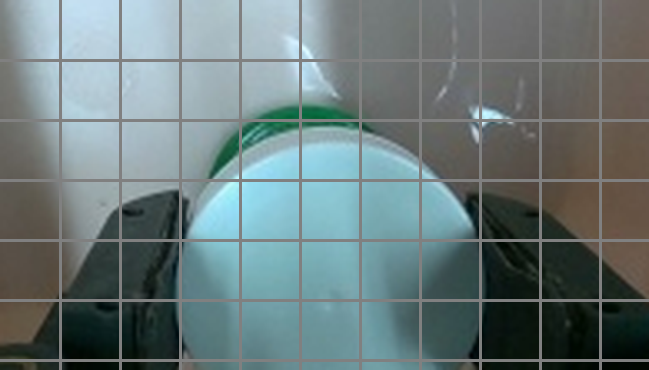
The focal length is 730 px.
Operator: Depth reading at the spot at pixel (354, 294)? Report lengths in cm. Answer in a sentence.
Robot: From the viewpoint of this photo, the spot at pixel (354, 294) is 7.8 cm away.
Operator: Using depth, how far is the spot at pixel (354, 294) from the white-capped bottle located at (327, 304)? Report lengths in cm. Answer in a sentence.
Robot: The distance separating the spot at pixel (354, 294) and the white-capped bottle located at (327, 304) is roughly 0.3 cm.
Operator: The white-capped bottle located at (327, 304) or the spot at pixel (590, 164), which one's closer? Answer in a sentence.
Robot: Of the spot at pixel (590, 164) and the white-capped bottle located at (327, 304), nearest the camera position is the white-capped bottle located at (327, 304).
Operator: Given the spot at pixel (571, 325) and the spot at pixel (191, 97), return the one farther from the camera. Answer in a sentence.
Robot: Of the spot at pixel (571, 325) and the spot at pixel (191, 97), the more distant from the viewpoint is the spot at pixel (191, 97).
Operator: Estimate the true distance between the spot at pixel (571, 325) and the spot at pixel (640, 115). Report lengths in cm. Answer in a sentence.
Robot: As the crow flies, the spot at pixel (571, 325) to the spot at pixel (640, 115) is 9.8 cm.
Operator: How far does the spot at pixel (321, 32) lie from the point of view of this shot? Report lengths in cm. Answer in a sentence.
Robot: In this image, the depth of the spot at pixel (321, 32) is roughly 13.8 cm.
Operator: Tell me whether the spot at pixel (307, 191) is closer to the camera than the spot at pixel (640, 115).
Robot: Yes
